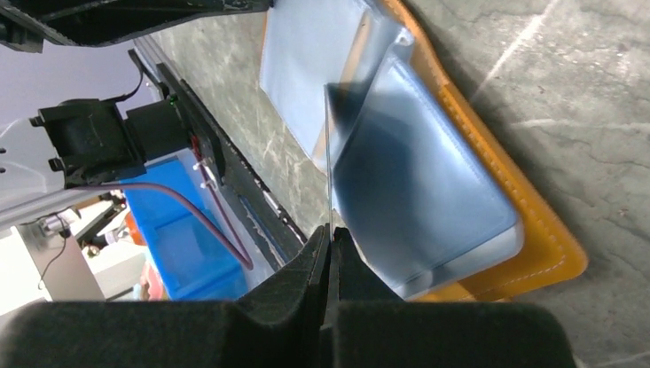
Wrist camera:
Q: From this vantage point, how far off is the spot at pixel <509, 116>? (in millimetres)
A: 97 mm.
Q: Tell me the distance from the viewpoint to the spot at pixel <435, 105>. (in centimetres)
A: 10.8 cm.
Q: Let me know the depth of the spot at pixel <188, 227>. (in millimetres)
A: 669 mm.
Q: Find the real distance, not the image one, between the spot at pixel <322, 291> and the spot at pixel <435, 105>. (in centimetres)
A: 6.1 cm.
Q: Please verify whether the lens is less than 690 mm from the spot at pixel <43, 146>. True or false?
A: True.
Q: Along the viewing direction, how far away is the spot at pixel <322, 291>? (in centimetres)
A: 8.6 cm.
